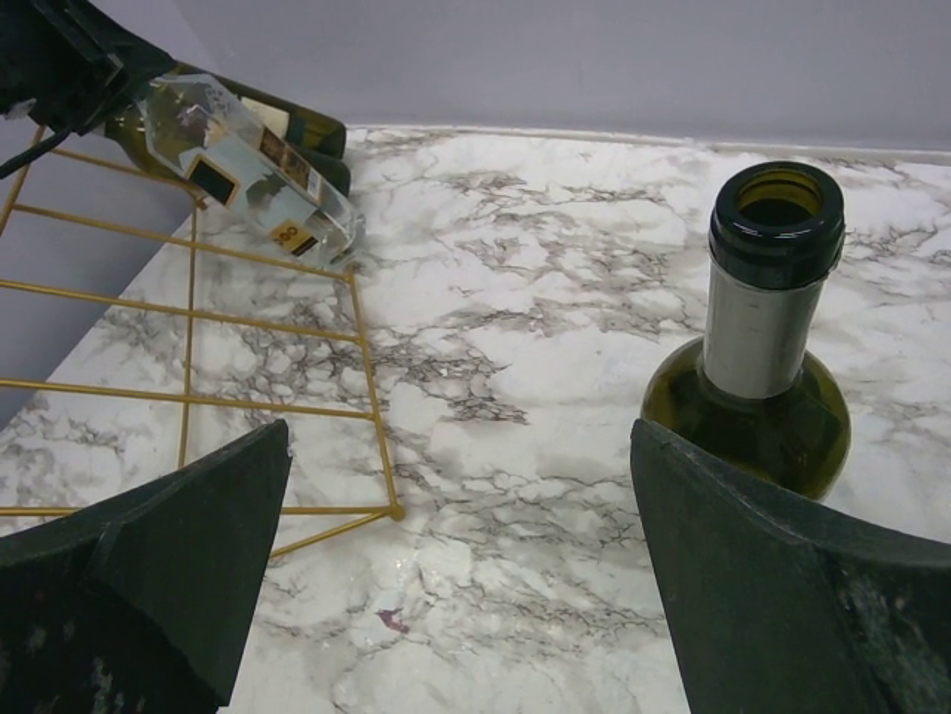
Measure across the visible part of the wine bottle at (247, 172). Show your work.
Actual size ≈ 7.6 cm
Edge pixels: (221, 202), (278, 138)
Size in the image = √((278 - 221)² + (202 - 138)²) = 86 px
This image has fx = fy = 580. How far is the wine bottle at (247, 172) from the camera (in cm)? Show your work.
Depth = focal length · actual size / size in the image = 580 · 7.6 / 86 = 51.3 cm
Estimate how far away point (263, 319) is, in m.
0.602
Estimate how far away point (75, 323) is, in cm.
69.3
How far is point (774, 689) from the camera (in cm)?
7.6
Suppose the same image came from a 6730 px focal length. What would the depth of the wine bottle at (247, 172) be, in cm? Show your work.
Depth = focal length · actual size / size in the image = 6730 · 7.6 / 86 = 594.7 cm
